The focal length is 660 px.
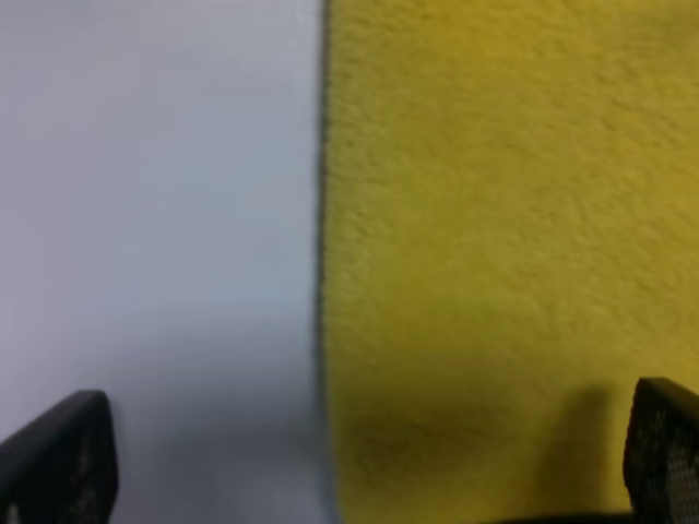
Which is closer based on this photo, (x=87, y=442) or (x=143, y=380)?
(x=87, y=442)

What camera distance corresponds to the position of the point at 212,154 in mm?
120

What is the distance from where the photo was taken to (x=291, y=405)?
0.442ft

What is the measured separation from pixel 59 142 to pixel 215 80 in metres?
0.029

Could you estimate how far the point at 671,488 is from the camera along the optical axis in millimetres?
101

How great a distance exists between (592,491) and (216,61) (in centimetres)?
11.3

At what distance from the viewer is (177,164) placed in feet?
0.392

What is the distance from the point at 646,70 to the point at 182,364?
10.1 centimetres

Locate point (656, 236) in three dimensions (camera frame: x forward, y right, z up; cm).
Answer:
(12.6, 5.7, 0.5)

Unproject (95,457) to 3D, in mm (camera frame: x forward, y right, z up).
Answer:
(103, -39, -30)

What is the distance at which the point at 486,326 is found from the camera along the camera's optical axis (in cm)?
12.8

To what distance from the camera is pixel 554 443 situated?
137 millimetres

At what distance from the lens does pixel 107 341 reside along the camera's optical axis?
128mm

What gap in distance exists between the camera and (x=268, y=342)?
13.1cm

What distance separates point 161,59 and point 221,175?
2.2 cm

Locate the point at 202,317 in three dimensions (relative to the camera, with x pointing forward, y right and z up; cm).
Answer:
(12.8, -2.9, -1.0)

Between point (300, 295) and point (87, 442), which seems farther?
point (300, 295)

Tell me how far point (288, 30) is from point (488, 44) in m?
0.034

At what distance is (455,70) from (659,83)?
0.036 meters

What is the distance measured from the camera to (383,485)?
5.37 inches
